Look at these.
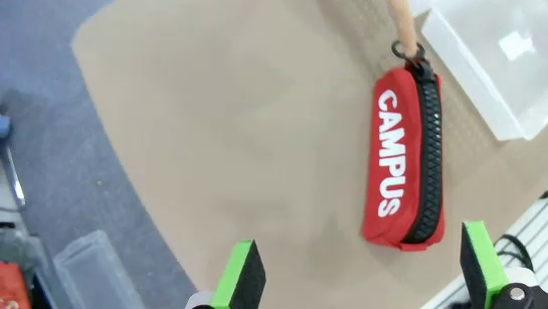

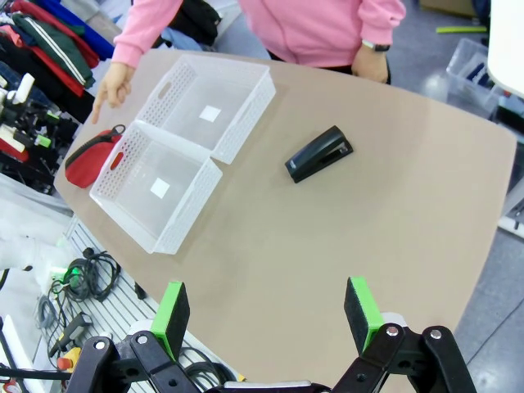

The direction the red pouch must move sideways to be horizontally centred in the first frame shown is left.
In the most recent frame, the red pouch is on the left.
